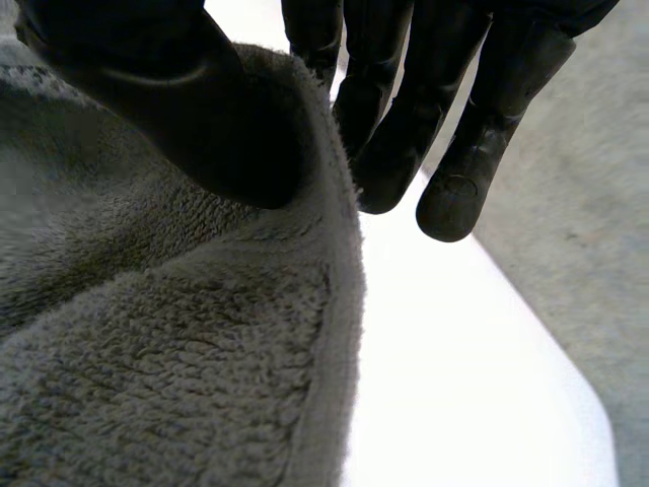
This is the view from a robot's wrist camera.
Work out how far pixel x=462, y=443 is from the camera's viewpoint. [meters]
~0.341 m
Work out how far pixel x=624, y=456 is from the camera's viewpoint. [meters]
~0.577 m
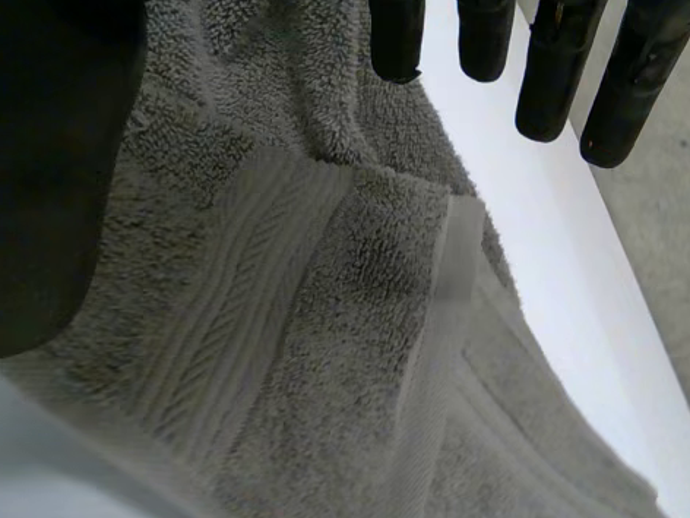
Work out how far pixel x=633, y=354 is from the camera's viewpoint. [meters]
~0.491 m
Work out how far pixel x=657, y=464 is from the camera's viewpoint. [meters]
~0.418 m
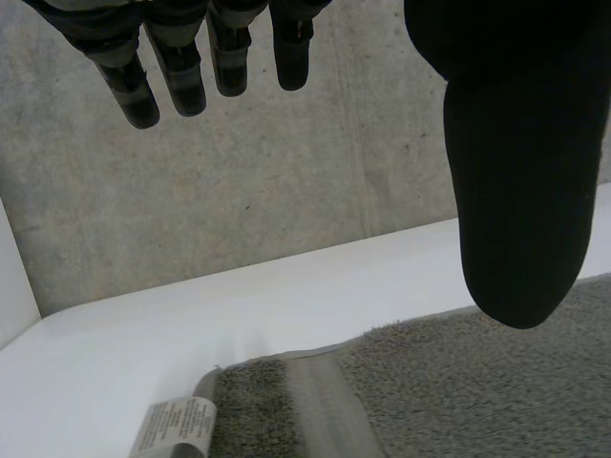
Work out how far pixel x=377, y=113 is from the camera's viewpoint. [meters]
~0.730 m
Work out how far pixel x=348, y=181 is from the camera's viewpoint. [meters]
~0.733 m
